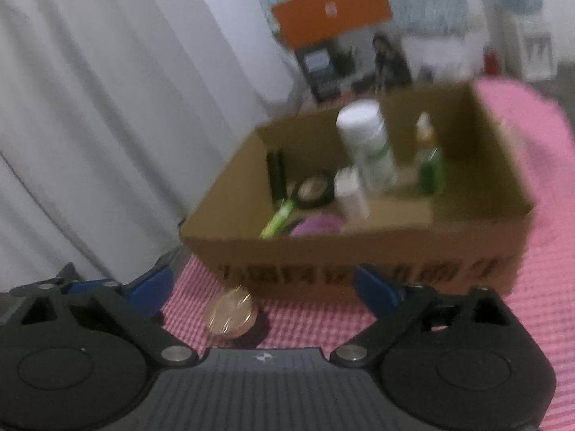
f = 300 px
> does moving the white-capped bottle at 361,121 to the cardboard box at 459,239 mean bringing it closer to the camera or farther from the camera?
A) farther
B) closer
B)
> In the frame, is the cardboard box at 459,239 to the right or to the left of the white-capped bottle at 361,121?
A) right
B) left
A)
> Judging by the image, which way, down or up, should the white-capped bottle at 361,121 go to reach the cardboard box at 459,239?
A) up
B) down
B)
